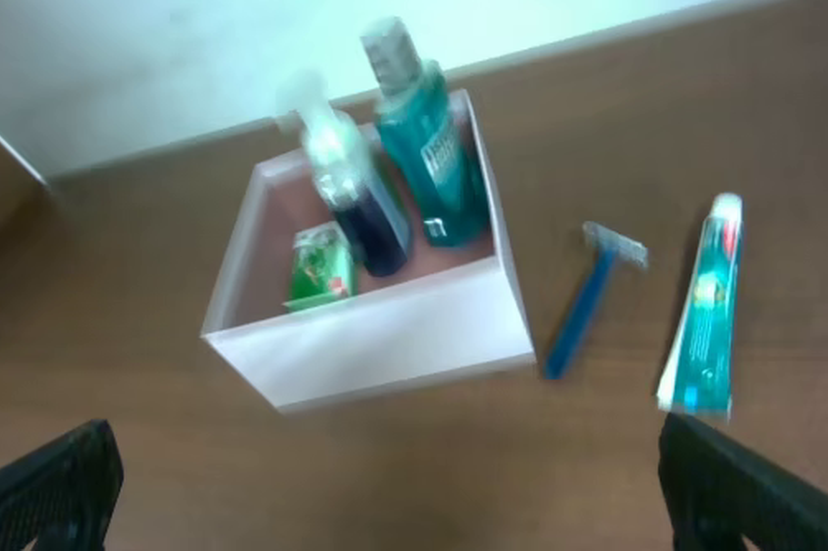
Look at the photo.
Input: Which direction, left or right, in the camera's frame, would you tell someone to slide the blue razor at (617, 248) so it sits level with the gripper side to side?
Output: Left
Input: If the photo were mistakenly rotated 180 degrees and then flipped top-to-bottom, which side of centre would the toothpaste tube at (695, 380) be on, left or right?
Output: Left
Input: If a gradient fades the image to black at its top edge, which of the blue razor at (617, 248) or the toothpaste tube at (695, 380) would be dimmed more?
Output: The blue razor
